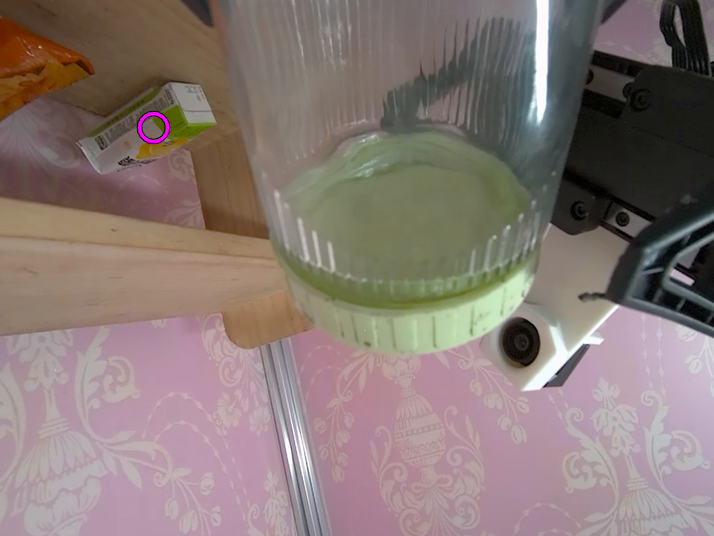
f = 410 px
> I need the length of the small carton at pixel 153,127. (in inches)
6 inches
